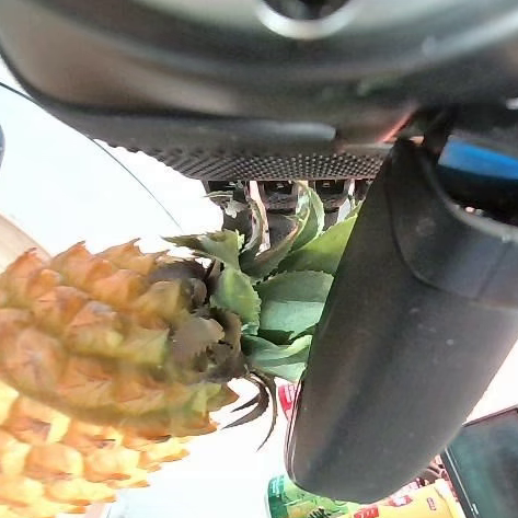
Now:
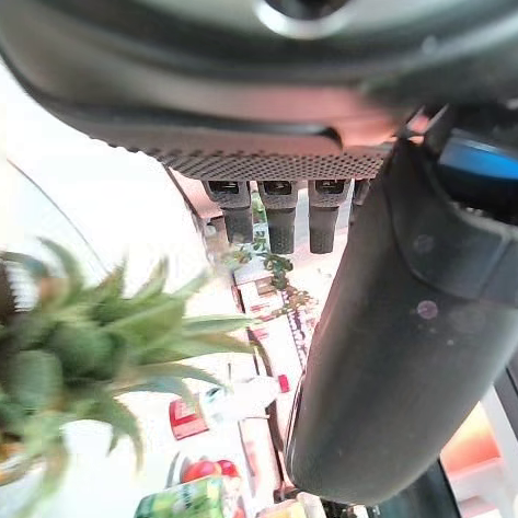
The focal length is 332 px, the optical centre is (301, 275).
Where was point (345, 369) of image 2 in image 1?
on the gripper
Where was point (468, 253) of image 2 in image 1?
on the gripper
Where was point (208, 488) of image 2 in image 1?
hidden
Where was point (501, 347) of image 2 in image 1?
on the gripper
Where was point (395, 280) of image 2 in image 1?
on the gripper
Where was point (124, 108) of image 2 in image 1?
on the gripper
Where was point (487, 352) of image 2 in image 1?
on the gripper
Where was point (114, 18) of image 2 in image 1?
on the gripper
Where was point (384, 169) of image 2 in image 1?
on the gripper
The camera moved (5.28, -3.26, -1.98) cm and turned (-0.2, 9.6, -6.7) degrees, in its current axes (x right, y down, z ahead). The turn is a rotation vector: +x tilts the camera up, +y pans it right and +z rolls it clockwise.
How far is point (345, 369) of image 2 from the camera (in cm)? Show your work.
Match in image 1: it moves with the camera, so can't triangulate
Depth: about 7.7 cm
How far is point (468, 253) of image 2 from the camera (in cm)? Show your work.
Match in image 1: it moves with the camera, so can't triangulate
Depth: about 5.2 cm
